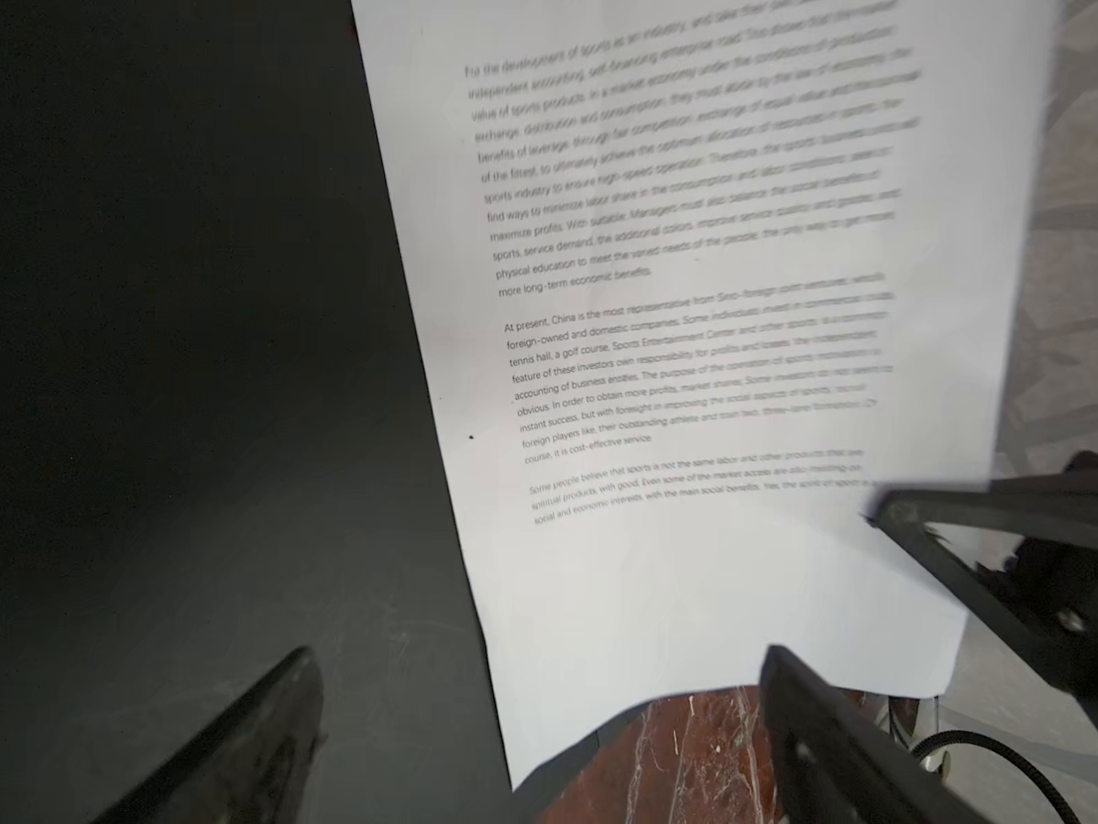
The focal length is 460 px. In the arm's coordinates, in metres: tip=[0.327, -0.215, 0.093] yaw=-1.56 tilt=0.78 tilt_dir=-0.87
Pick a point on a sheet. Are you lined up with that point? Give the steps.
Sheet: at (709, 201)
Going straight down, the gripper lands at: (385, 563)
Offset right in the picture ~ 0.100 m
Offset up in the picture ~ 0.124 m
Picture right, in the arm's axes = (cos(yaw), sin(yaw)) = (cos(-1.56), sin(-1.56)) = (0.011, -1.000)
Picture up, in the arm's axes = (-sin(yaw), cos(yaw)) = (1.000, 0.011)
Move = offset right * picture right + offset up * picture up = 0.100 * (0.011, -1.000) + 0.124 * (1.000, 0.011) = (0.125, -0.099) m
Target = tip + move = (0.327, -0.215) + (0.125, -0.099) = (0.452, -0.314) m
Distance to move = sqrt(0.125**2 + (-0.099)**2) = 0.159 m
Lined up (within 0.02 m)? 0.159 >= 0.02, so no
